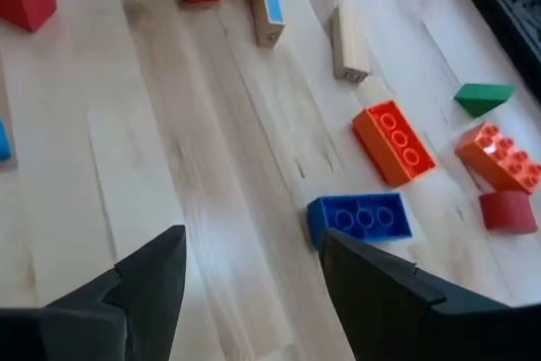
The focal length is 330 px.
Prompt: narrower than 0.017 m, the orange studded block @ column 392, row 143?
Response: no

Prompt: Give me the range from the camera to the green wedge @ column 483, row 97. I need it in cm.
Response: That's 29.8 cm.

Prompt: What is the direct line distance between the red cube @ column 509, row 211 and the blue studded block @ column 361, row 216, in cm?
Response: That's roughly 14.0 cm.

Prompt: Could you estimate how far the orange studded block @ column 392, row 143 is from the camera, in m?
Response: Roughly 0.247 m.

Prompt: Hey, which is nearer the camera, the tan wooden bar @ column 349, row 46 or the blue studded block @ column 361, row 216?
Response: the blue studded block

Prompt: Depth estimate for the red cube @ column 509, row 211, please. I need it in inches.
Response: 10.1 in.

